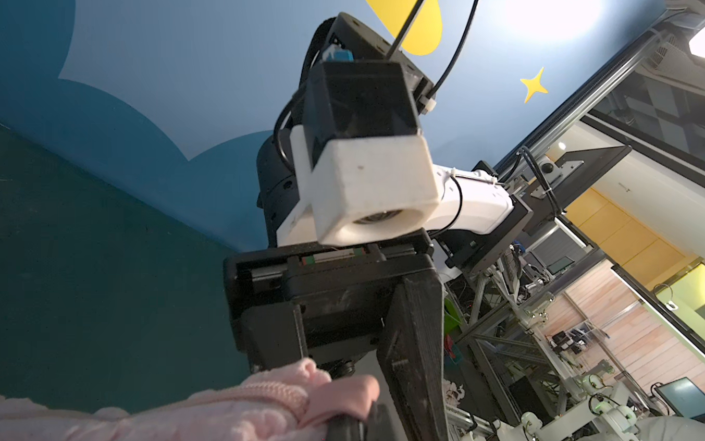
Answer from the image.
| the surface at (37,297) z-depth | 40.7 centimeters |
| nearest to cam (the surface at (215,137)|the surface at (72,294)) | The surface at (72,294) |
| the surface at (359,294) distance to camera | 17.3 centimeters |
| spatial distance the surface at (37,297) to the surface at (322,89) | 47.4 centimeters |
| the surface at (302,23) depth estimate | 56.8 centimeters |
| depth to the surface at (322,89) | 9.9 centimeters |
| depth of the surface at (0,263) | 40.0 centimeters |
